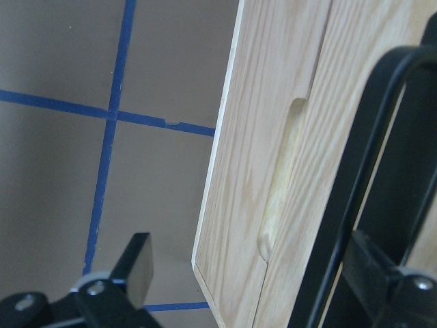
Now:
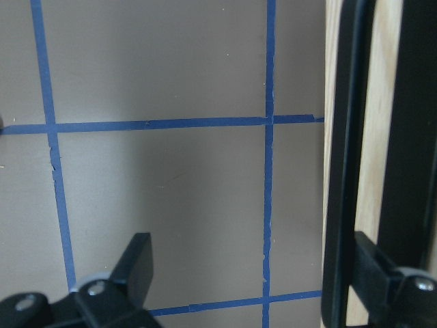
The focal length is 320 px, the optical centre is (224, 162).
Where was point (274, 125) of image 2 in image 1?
[117, 121]
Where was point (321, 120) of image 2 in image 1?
[174, 128]
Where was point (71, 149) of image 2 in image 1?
out of view
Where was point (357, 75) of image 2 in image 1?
moved
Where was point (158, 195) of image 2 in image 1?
out of view
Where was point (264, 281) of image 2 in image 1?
hidden
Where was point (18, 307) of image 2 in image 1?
on the gripper
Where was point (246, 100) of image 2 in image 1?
[86, 86]
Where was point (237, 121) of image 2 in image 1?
[72, 108]
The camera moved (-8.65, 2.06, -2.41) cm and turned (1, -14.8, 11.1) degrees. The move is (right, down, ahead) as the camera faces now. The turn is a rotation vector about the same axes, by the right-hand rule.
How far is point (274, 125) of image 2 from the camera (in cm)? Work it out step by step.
Match in image 1: (117, 121)
Lens distortion: small
With the camera's turn undone = (117, 121) rotated by (-1, 14.8, -11.1) degrees = (198, 141)
Disparity in x = 198 - 274 = -76 px
Pixels from centre = 198 - 224 = -26 px
Depth = (focal length * move right - pixels from centre * move ahead) / disparity = (320 * (-8.65) - (-26) * (-2.41)) / (-76) = (-2768 - 62.66) / (-76) = -2830.66 / (-76) = 37.2 cm
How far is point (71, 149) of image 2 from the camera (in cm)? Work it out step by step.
Match in image 1: out of view, so can't triangulate
Depth by eye: about 34.6 cm
